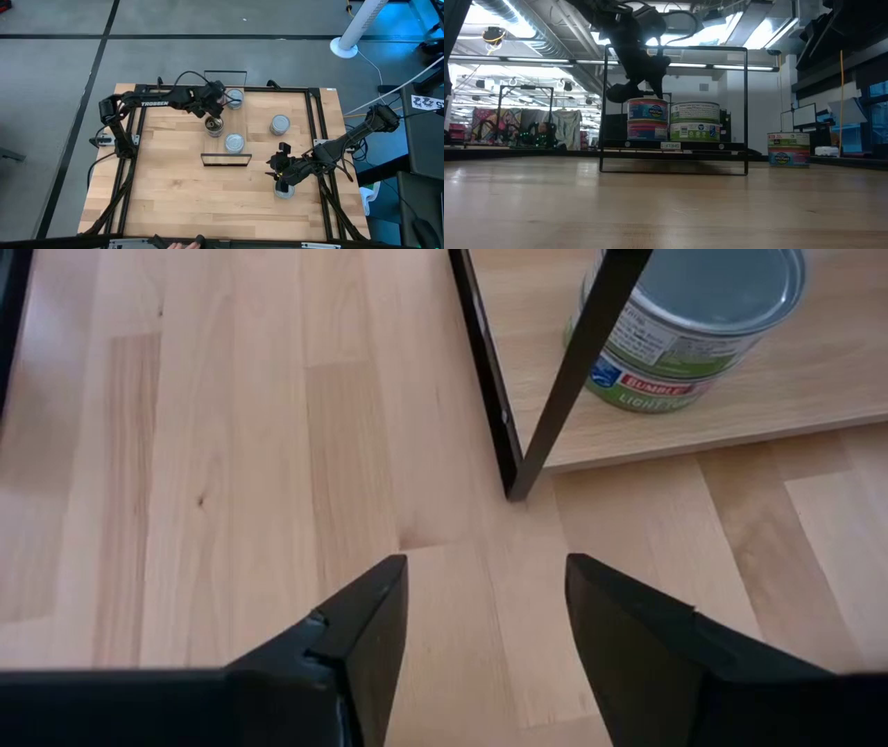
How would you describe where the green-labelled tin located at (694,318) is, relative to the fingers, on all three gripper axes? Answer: Right by 0.09m; up by 0.06m; forward by 0.10m
